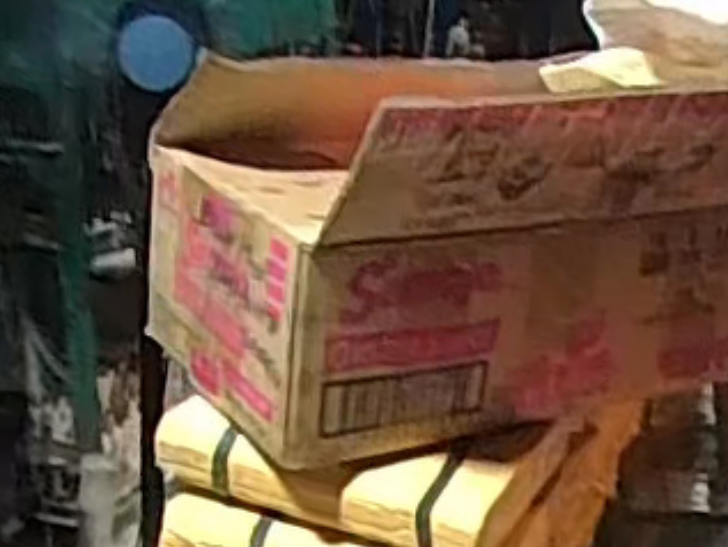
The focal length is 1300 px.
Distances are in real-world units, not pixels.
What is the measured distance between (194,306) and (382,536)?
180 mm

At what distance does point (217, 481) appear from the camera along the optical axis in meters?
0.77

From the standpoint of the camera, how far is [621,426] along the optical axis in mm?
921

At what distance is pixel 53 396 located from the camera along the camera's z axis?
2639mm

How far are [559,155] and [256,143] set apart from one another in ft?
0.81

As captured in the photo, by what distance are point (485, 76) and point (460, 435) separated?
0.23 metres

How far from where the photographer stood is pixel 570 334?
30.38 inches

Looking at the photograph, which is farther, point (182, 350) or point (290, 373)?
point (182, 350)

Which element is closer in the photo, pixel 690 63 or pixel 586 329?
pixel 586 329

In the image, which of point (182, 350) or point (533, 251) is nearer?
point (533, 251)

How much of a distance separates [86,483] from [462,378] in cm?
175.6

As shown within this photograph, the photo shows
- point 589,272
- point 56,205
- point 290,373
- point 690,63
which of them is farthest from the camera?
point 56,205

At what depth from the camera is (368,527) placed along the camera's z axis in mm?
735

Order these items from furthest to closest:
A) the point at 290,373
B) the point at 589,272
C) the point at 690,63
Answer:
the point at 690,63, the point at 589,272, the point at 290,373

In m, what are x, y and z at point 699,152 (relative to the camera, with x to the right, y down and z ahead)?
(0.190, -0.069, 0.732)

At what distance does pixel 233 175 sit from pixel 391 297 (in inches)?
5.59

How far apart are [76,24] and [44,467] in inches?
33.51

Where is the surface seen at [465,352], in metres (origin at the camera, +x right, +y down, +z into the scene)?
(0.057, 0.045, 0.737)

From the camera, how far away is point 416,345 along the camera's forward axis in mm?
719

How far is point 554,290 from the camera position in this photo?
2.479 ft

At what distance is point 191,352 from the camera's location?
80.6cm

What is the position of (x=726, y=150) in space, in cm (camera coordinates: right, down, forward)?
(21.0, -7.1, 74.5)

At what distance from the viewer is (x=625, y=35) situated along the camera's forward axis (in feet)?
2.86
